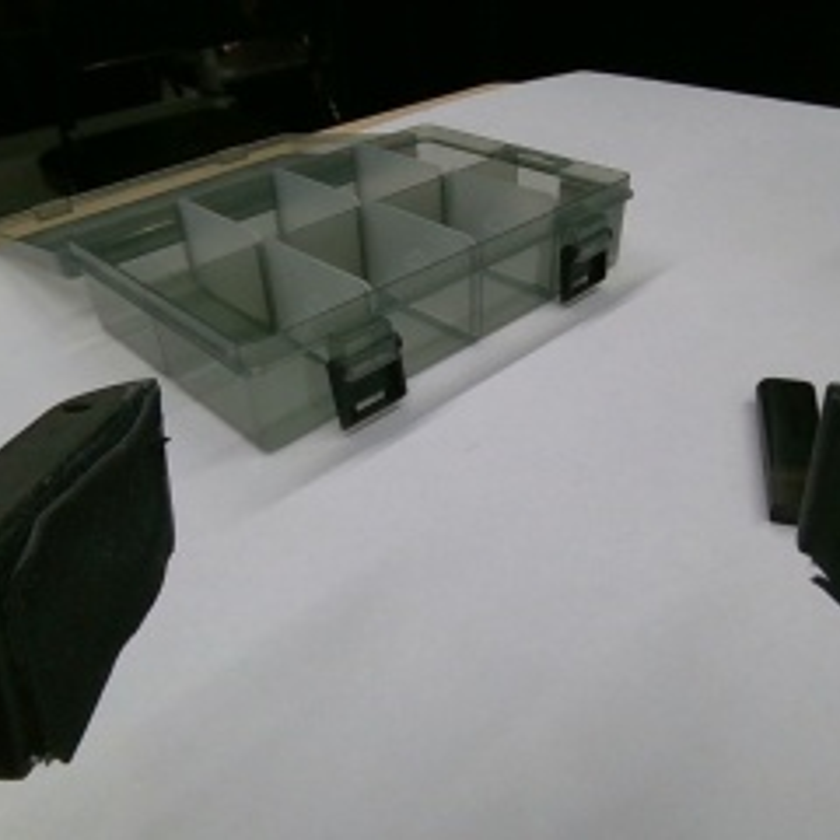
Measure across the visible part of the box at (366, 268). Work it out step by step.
Actual size ~ 21.2 cm
Endpoints: (121, 340), (628, 192)
Apparent size = sqrt((628 - 121)**2 + (340 - 192)**2) = 528 px
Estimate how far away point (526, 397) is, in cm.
26.3
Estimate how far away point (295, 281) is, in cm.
27.3
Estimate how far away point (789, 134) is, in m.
0.499
